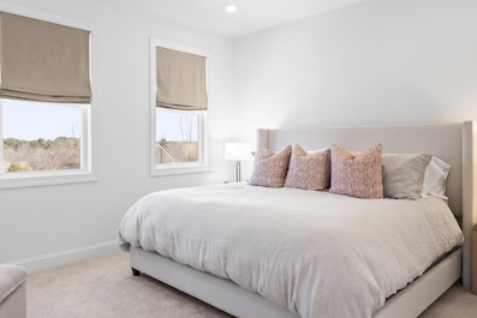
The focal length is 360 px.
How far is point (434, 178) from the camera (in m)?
3.108
